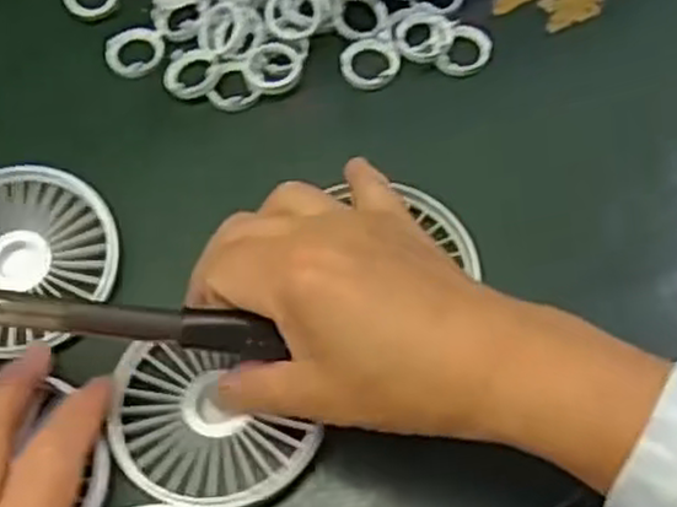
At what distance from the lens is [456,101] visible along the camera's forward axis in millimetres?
433

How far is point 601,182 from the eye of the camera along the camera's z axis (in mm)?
415

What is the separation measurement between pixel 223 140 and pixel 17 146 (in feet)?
0.322

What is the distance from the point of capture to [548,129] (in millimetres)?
425

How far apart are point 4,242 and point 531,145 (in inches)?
9.65

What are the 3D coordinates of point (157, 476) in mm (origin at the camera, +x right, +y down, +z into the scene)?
(-70, 87, 347)

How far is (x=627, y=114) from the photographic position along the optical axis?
0.431 meters

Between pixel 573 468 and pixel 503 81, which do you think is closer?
pixel 573 468

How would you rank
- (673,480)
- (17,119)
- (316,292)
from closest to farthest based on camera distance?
(673,480)
(316,292)
(17,119)

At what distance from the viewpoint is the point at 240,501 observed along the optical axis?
1.099ft

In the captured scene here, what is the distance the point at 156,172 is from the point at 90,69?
0.069 m

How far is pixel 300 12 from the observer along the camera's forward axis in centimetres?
43.9

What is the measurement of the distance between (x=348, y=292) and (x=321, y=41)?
0.183 meters

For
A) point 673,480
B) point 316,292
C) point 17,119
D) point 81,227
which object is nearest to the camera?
point 673,480

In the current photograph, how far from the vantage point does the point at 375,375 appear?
296mm

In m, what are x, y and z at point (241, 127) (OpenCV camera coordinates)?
(-0.046, -0.061, 0.428)

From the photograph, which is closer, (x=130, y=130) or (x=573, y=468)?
(x=573, y=468)

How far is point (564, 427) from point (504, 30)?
23.1cm

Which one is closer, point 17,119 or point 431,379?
point 431,379

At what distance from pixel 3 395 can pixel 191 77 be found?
17.9 centimetres

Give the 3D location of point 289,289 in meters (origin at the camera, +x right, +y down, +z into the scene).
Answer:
(-0.017, 0.012, 0.303)

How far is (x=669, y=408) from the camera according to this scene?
0.275 m

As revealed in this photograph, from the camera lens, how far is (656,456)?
0.271 m
